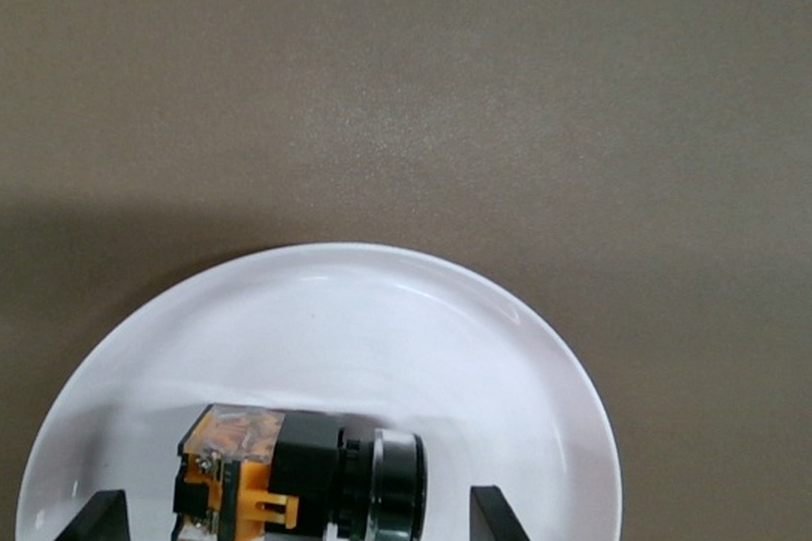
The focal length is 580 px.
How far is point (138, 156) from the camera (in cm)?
16.9
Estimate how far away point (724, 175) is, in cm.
19.0
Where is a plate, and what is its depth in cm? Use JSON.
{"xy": [388, 337], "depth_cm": 18.1}
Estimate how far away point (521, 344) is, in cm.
18.1
